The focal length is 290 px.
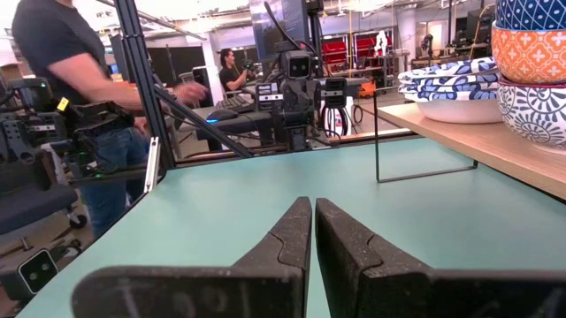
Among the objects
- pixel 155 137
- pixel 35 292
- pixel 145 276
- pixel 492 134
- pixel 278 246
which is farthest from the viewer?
pixel 155 137

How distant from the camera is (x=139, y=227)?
1.746 ft

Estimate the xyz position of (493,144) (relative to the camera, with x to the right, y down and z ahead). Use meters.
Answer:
(0.202, -0.017, 0.281)

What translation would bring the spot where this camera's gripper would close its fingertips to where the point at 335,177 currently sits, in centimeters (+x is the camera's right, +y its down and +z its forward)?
(9.3, 1.8, 53.1)

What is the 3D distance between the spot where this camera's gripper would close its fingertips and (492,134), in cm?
28.7

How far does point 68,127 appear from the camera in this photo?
0.819 metres

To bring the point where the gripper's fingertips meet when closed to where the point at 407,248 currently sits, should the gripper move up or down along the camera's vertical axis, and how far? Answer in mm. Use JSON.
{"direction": "down", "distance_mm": 104}

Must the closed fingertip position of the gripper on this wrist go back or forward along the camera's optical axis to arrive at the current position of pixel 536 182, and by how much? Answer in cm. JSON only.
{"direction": "forward", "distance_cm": 10.8}

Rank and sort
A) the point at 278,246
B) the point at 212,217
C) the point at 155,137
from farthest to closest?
1. the point at 155,137
2. the point at 212,217
3. the point at 278,246

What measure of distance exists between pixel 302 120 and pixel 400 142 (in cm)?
28.0

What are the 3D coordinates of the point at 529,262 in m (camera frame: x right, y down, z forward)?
(0.298, 0.126, 0.353)

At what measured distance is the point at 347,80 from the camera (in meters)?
0.612

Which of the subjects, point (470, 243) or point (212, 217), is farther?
point (212, 217)

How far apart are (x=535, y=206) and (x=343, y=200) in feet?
1.007

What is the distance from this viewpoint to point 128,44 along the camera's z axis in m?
0.694

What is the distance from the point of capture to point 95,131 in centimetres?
82.3

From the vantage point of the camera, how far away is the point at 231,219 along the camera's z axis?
524mm

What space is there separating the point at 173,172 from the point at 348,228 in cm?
77.3

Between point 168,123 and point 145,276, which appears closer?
point 145,276

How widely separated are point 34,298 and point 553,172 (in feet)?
1.935

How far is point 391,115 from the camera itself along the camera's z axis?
0.472m

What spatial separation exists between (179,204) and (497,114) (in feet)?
1.835

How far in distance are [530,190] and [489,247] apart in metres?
0.208

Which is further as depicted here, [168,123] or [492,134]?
[168,123]

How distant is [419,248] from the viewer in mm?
399

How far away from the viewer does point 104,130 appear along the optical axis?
85.2 centimetres

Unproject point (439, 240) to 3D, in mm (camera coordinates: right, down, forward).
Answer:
(216, 114, 411)
